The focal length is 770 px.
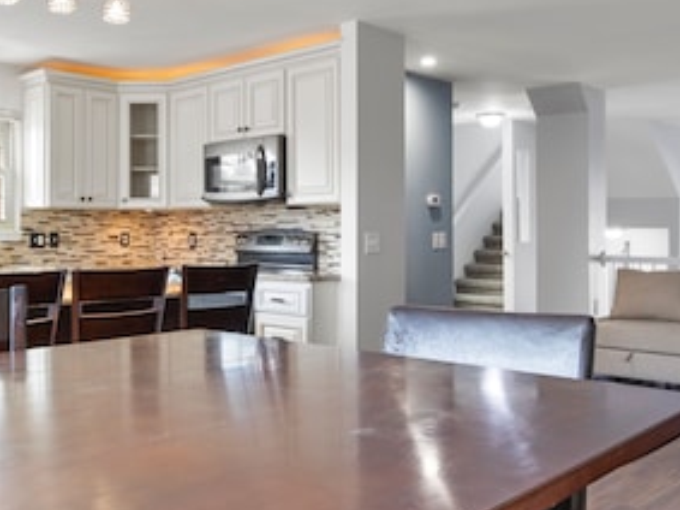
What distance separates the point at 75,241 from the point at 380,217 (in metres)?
2.45

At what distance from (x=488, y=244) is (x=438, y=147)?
378cm

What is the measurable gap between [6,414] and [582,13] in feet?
14.0

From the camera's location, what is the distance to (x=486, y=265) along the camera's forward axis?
9460 millimetres

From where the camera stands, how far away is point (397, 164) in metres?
4.78

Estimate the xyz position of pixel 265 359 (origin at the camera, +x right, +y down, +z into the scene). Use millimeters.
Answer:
(-154, 207, 1524)

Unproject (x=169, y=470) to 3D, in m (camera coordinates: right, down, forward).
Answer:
(-0.18, 0.23, 0.81)

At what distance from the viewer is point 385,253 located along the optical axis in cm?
472

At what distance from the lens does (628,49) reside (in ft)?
18.1

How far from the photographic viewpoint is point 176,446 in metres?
0.90

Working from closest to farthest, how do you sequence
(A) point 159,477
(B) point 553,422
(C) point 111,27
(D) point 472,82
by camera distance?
(A) point 159,477
(B) point 553,422
(C) point 111,27
(D) point 472,82

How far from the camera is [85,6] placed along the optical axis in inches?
153

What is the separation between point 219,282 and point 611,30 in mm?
3186

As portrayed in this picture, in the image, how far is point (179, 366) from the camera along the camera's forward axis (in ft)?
4.68

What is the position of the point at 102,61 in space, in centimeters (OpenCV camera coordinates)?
(-170, -138, 523)

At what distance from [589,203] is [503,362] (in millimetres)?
5565

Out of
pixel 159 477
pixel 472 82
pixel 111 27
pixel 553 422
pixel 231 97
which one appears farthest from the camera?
pixel 472 82

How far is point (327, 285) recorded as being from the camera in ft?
15.2

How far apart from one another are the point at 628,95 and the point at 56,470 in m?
7.57

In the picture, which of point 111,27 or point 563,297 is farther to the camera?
point 563,297

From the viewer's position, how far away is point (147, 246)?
240 inches

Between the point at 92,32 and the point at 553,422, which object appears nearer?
the point at 553,422

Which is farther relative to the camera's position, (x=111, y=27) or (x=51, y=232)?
(x=51, y=232)
